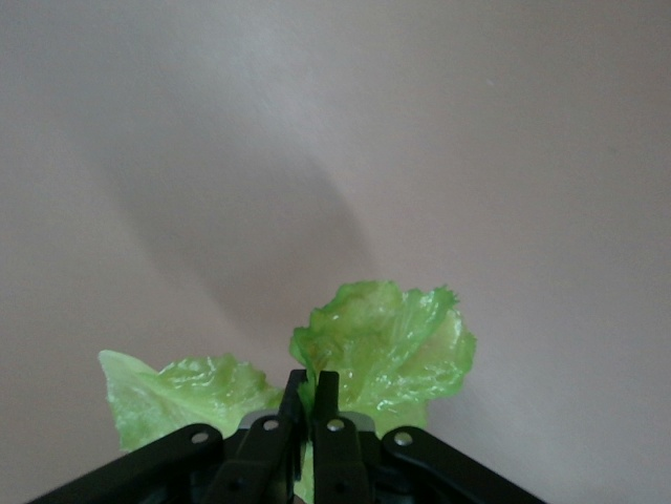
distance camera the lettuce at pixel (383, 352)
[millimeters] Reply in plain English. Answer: Close to 180 mm.
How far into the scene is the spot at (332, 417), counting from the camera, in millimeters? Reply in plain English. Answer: Roughly 126 mm from the viewpoint.
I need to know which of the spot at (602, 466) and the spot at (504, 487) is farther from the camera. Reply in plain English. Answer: The spot at (602, 466) is the farther one.
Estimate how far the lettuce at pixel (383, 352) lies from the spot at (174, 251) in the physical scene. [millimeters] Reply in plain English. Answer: Around 209 mm.
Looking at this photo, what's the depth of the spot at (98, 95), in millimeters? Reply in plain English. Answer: Roughly 313 mm from the viewpoint.
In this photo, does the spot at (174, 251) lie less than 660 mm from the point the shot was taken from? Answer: Yes.
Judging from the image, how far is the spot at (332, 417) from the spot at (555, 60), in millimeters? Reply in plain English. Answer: Straight line: 317 mm.
